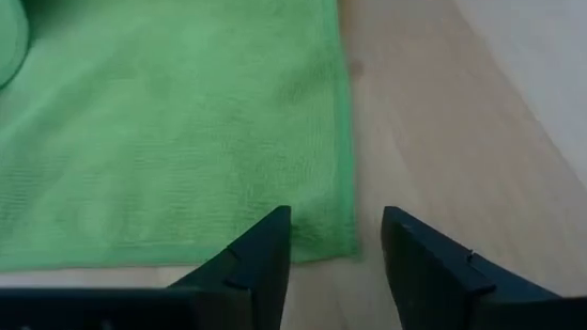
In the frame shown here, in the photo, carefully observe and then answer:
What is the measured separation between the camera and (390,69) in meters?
0.139

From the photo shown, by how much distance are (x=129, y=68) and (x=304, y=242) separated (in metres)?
0.121

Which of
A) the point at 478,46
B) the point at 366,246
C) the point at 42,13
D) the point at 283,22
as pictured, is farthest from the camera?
the point at 42,13

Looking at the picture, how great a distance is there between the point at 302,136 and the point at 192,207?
0.049 m

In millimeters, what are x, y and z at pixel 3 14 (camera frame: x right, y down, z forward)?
(-146, -76, 180)

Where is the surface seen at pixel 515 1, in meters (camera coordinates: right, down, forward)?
(0.092, -0.068, 0.138)

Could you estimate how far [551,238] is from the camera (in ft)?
0.325

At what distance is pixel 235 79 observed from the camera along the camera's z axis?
0.152m

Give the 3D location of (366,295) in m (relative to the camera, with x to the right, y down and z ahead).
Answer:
(0.022, 0.040, 0.106)

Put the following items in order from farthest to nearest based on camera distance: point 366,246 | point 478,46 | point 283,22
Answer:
1. point 283,22
2. point 478,46
3. point 366,246

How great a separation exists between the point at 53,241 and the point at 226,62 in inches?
3.95

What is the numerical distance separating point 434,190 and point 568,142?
0.047m

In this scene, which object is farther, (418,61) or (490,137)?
(418,61)

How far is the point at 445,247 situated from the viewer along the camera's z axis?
7.3 centimetres

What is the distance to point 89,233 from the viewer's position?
0.134 meters

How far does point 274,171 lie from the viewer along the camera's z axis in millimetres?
131

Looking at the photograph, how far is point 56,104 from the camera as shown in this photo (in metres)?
0.166

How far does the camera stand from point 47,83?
0.574 feet

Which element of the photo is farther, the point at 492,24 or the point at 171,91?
the point at 171,91

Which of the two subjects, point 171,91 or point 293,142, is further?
point 171,91

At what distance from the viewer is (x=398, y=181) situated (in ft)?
0.388

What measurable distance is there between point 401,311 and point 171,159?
10.1 centimetres
